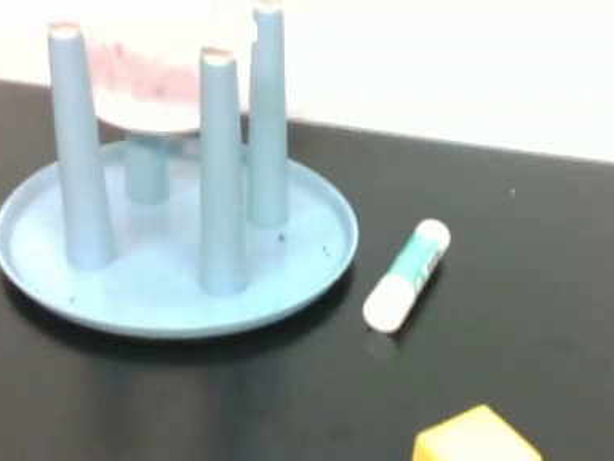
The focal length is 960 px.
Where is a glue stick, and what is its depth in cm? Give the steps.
Pixel: (389, 304)
Edges: (392, 266), (425, 286)
Size in pixels = √((425 − 392)² + (286 − 266)²) = 39 px
Real size ≈ 2.0 cm
Distance from the camera = focal length × real size ÷ size in pixels = 960 × 2.0 ÷ 39 = 49.2 cm
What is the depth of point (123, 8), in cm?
46.1
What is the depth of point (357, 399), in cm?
44.2
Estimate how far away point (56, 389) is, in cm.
42.7
